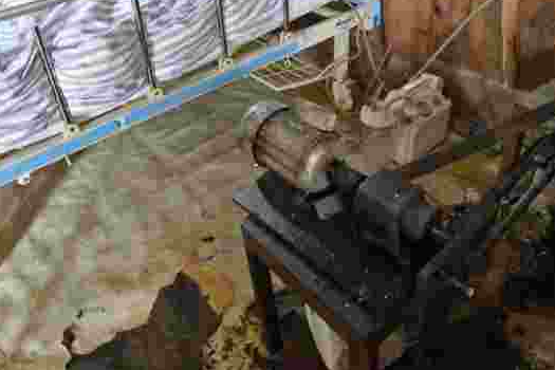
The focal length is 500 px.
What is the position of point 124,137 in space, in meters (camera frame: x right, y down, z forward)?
(-0.92, -0.29, 2.98)

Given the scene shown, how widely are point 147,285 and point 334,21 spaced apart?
5.09 ft

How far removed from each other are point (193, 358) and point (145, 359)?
0.60ft

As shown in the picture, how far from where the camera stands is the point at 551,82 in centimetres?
231

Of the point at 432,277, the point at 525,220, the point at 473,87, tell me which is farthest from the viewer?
the point at 473,87

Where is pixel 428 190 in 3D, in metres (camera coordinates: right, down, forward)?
(0.75, 0.02, 2.45)

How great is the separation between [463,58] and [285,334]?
1721 millimetres

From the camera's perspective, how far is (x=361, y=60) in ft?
10.2

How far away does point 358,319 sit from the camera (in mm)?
1070

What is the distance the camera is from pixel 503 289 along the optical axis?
1956 millimetres

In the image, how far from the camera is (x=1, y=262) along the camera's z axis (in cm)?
235

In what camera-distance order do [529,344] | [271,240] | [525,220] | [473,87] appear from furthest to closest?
[473,87] → [525,220] → [529,344] → [271,240]

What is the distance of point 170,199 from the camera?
2577 millimetres

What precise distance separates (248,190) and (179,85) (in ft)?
2.73

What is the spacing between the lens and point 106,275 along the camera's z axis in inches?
88.9

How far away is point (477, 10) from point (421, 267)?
5.74 ft

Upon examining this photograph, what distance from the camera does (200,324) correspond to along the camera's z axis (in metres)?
2.04

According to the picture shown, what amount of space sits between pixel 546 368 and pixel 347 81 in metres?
1.78

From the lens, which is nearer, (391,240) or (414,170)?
(391,240)

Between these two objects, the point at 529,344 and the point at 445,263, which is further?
the point at 529,344

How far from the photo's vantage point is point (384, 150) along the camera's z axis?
2.76m

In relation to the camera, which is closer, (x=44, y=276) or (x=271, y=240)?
(x=271, y=240)

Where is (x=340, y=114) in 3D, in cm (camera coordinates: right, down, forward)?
(39, -44, 303)
